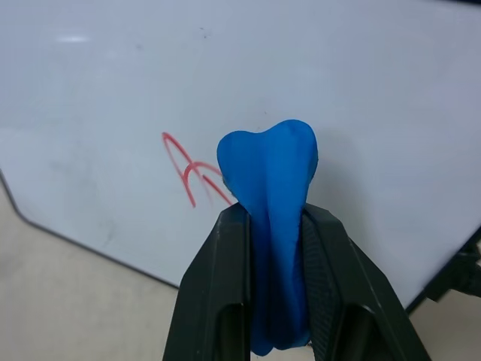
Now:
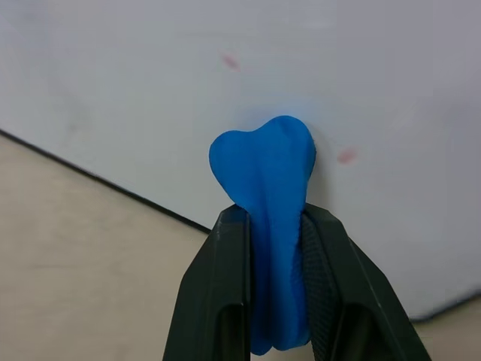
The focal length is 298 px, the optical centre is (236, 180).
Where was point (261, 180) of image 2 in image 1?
moved
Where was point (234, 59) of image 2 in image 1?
[206, 176]
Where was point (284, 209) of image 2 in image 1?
moved
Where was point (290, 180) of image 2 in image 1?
moved
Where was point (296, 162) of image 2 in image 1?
moved
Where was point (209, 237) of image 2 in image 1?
on the gripper
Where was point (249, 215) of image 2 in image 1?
on the gripper
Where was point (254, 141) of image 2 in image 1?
moved
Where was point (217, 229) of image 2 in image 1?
on the gripper
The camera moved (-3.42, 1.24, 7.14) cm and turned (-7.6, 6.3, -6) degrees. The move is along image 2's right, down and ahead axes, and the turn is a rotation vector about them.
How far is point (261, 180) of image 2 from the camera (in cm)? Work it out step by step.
Same point in image 1: it moved, so can't triangulate
Depth by eye: about 9.2 cm
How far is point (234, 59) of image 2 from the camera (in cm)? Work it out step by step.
Same point in image 1: (206, 176)
Lens distortion: small
Without the rotation = (206, 176) rotated by (7.6, -6.3, 6) degrees = (175, 131)
Shift in y = 131 - 59 = 72 px
Pixels from centre = 131 - 180 = -49 px
Depth = (focal length * move down - pixels from centre * move ahead) / shift = (298 * 1.24 - (-49) * 7.14) / 72 = (369.52 - (-349.86)) / 72 = 719.38 / 72 = 10.0 cm
